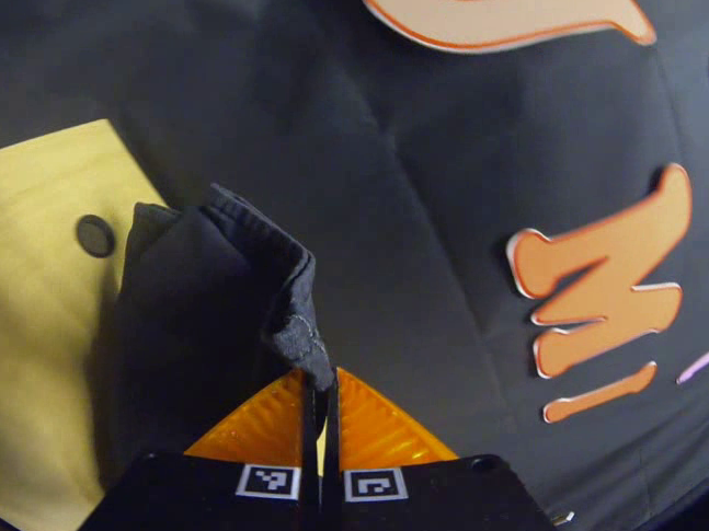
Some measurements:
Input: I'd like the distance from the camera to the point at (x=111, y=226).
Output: 389 mm
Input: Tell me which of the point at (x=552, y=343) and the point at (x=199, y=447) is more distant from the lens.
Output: The point at (x=552, y=343)
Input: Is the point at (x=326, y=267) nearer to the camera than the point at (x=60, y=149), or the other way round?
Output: The point at (x=60, y=149)
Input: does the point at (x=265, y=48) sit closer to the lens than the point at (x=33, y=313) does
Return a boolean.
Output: False
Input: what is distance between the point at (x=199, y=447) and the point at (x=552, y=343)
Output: 544 mm
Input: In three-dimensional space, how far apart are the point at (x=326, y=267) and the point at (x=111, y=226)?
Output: 322 mm
